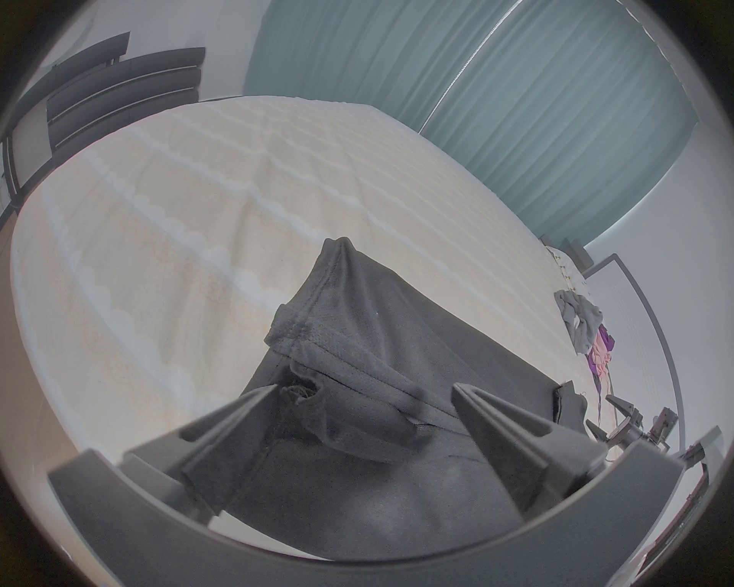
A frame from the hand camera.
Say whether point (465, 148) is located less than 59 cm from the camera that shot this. no
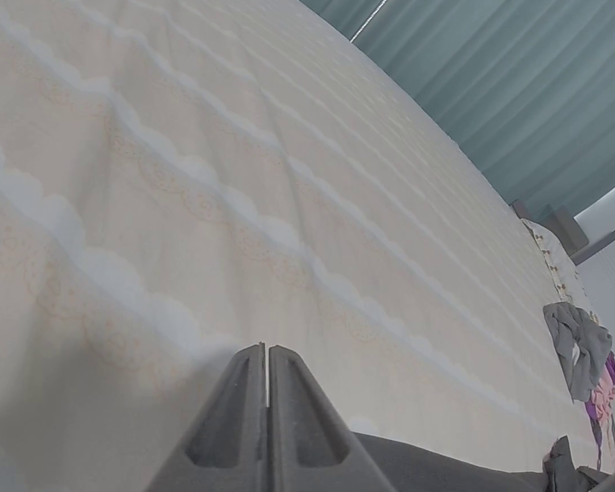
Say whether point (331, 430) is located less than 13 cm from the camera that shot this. yes
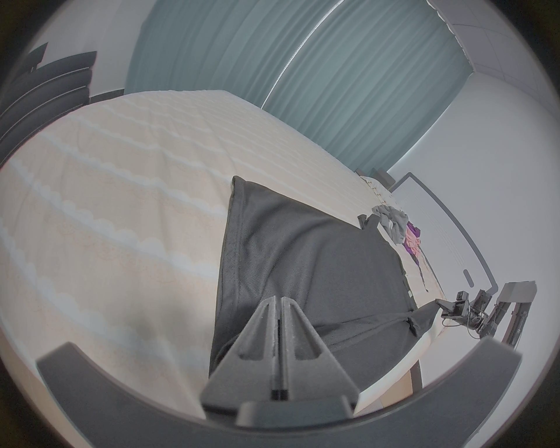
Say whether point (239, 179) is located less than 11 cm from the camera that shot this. no
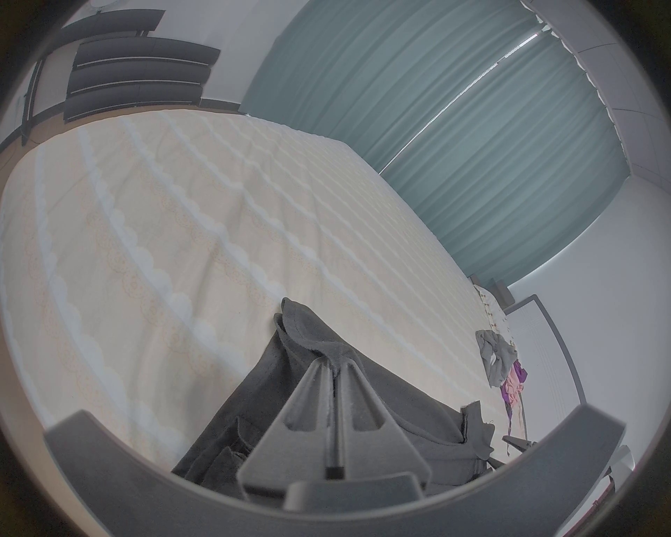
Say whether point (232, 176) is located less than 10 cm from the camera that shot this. no
